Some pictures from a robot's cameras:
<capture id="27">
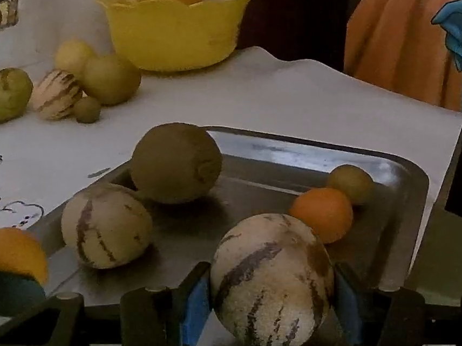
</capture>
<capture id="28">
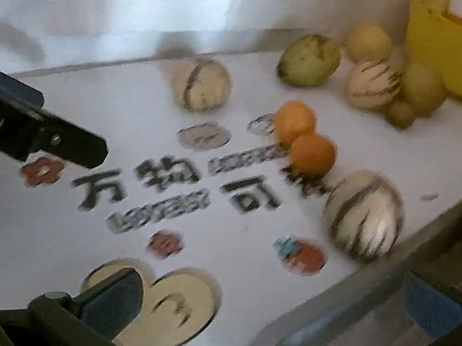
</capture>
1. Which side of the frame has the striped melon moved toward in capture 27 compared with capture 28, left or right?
left
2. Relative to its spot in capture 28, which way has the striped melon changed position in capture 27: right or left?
left
